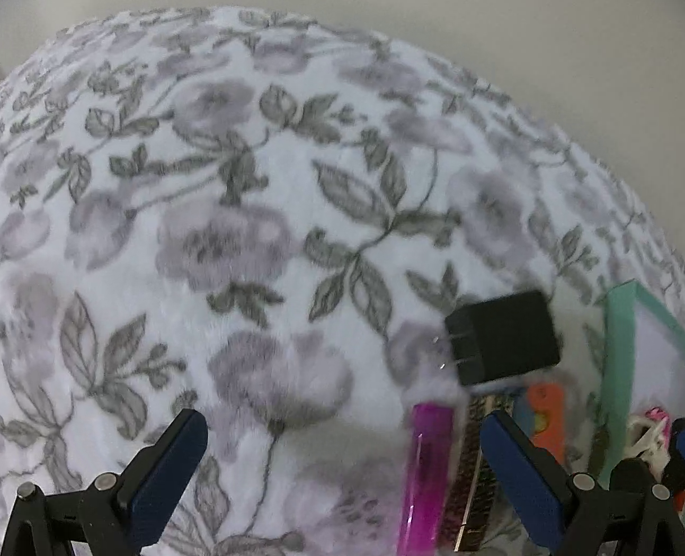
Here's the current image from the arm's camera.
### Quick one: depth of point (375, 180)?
0.190 meters

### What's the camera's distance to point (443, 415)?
0.135 meters

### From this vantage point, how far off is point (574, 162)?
0.252 meters

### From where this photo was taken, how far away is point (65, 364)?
0.121 meters

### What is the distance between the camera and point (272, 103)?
0.205 meters

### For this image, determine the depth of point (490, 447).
0.094 meters

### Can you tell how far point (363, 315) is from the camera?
0.158 meters

